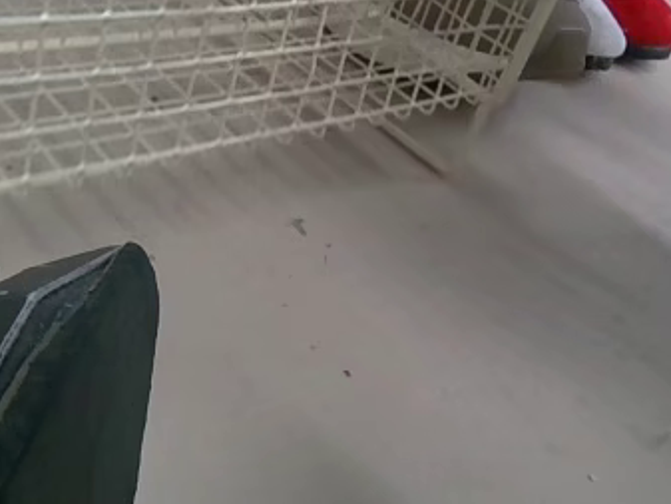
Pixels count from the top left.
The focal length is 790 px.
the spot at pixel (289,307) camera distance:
8 inches
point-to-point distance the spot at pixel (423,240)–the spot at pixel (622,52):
10 inches
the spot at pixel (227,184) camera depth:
10 inches
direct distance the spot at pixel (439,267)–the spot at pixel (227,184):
3 inches
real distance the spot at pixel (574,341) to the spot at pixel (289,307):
4 inches
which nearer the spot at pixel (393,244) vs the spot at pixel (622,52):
the spot at pixel (393,244)
